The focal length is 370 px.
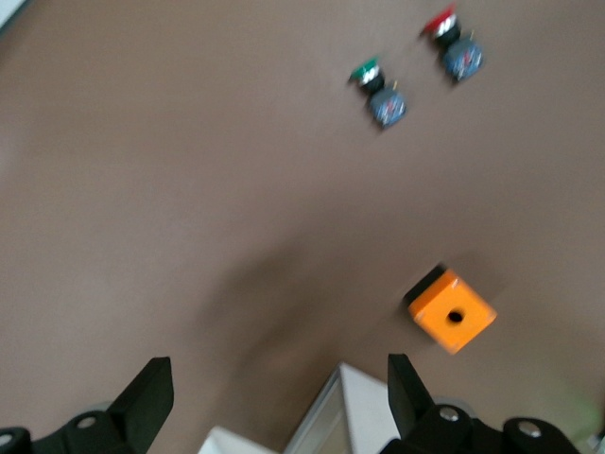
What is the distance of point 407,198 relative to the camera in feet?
1.63

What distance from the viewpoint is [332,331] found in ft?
1.80

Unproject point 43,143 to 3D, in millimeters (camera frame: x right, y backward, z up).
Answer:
(-356, -493, 116)

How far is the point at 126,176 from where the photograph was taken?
0.50 metres

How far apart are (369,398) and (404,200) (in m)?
0.28

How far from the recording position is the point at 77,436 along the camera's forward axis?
0.10 meters

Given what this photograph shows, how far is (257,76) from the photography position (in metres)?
0.46

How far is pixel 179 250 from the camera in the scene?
52.6 centimetres

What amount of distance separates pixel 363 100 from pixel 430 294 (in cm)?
26.6

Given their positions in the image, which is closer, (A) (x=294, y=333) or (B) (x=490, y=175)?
(B) (x=490, y=175)

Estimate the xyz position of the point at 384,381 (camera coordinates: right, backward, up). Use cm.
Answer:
(12.4, -56.7, -23.8)

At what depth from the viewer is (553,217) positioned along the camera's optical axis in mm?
497

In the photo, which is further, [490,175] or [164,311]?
[164,311]

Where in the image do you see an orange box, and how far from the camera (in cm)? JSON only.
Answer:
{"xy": [453, 317], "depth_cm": 47.7}

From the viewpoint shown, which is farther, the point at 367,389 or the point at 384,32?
the point at 367,389

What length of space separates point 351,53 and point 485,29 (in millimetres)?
165

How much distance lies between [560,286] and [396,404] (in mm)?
512

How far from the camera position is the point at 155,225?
51.8 cm

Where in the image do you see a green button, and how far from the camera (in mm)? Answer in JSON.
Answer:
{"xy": [378, 90], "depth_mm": 447}

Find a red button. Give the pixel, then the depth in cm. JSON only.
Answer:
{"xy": [440, 20], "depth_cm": 41.9}
